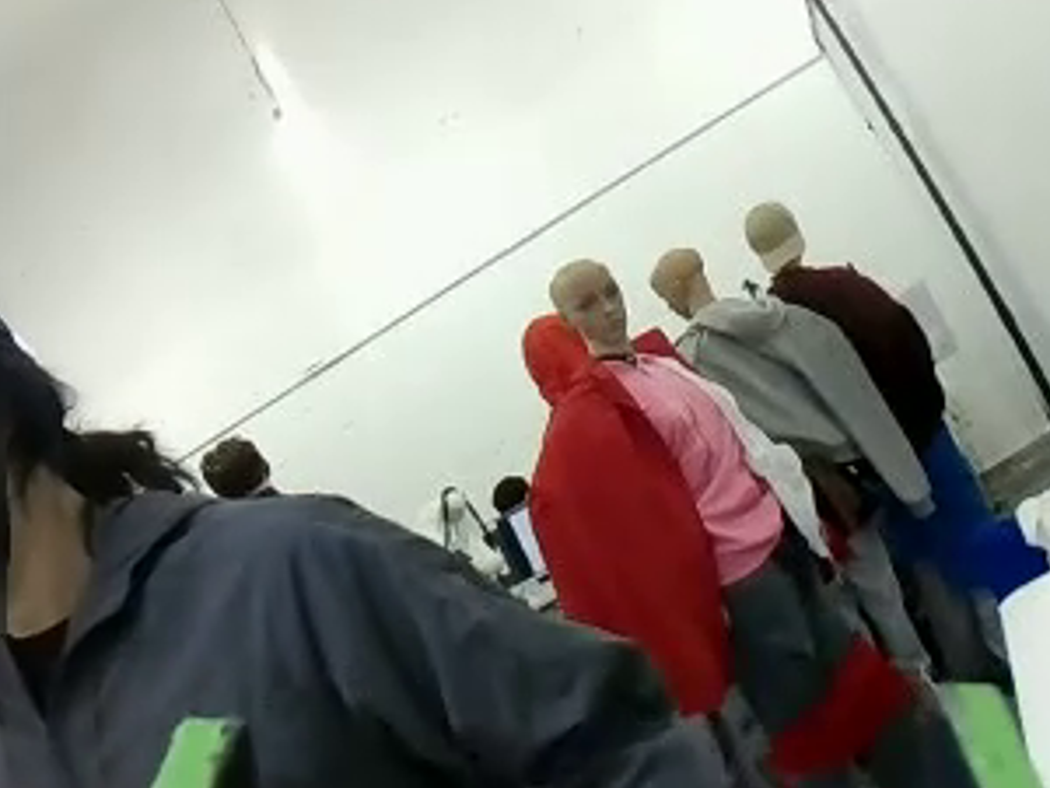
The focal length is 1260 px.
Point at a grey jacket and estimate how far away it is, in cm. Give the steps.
Pixel: (785, 358)
Edges: (717, 302), (929, 501)
Apparent size = sqrt((929 - 717)^2 + (501 - 302)^2) = 291 px
Real size ≈ 80.9 cm
Distance from the camera = focal length * real size / apparent size = 1260 * 80.9 / 291 = 350.3 cm
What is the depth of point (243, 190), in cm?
674.2
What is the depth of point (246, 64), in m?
6.631
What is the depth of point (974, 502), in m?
3.431
